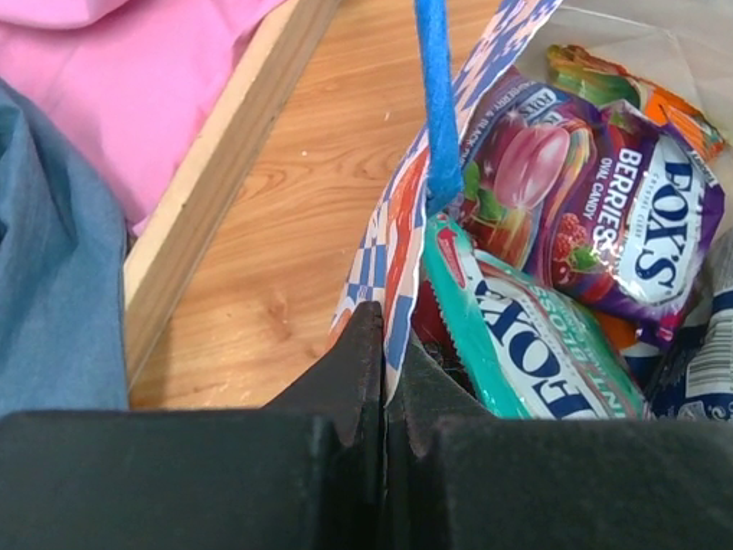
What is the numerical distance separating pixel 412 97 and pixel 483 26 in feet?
0.26

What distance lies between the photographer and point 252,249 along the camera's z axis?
38.3 centimetres

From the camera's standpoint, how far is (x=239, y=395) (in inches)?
14.19

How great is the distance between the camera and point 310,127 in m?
0.40

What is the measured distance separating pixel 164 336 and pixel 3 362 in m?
0.09

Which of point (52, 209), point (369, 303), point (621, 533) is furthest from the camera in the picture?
point (52, 209)

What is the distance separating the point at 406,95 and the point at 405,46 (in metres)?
0.04

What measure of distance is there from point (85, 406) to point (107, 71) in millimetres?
248

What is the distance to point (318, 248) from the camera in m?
0.38

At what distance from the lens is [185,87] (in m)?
0.41

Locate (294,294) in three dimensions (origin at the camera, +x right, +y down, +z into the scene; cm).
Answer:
(-4.7, 1.2, 37.2)

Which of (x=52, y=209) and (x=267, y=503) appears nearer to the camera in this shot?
(x=267, y=503)

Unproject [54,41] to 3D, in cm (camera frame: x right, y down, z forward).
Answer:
(-23.3, -17.5, 41.7)

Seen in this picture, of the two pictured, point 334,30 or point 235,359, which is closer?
point 235,359

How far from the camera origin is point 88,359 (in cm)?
31.7

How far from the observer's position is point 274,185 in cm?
39.2

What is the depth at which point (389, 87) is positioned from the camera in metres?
0.40
